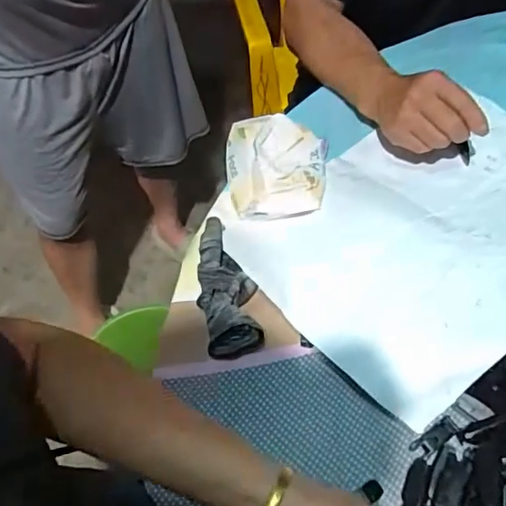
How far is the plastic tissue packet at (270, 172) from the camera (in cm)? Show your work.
Endpoints: (276, 113), (275, 219)
Real size ≈ 12.6 cm
Apparent size = √((276 - 275)² + (219 - 113)²) = 106 px
Focal length ≈ 520 px
Depth = focal length · real size / apparent size = 520 · 12.6 / 106 = 61.8 cm
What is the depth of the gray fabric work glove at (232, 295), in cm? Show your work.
Endpoints: (216, 217), (236, 358)
Real size ≈ 14.9 cm
Apparent size = √((236 - 216)² + (358 - 217)²) = 142 px
Depth = focal length · real size / apparent size = 520 · 14.9 / 142 = 54.6 cm
